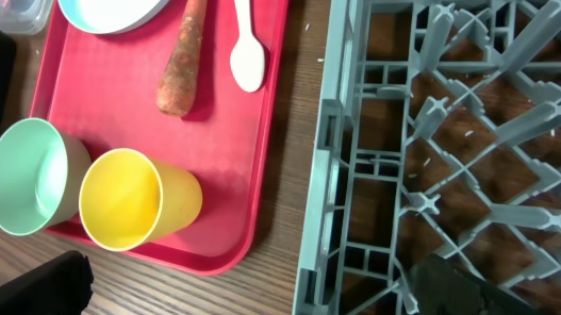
- From the camera's view, which way should the gripper move to reach the carrot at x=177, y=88: left or right?
= left
- Coming at the carrot from the side opposite the gripper: is that from the right or left in the image?
= left
